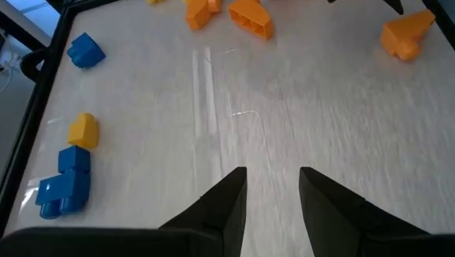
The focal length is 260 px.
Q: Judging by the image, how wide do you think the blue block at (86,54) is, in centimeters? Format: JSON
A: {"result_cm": 6.0}
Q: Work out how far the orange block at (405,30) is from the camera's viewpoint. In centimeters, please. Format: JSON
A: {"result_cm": 35.7}
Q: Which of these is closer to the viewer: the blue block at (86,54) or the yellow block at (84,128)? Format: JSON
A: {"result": "yellow block"}
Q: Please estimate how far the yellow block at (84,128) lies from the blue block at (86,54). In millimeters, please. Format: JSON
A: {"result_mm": 188}
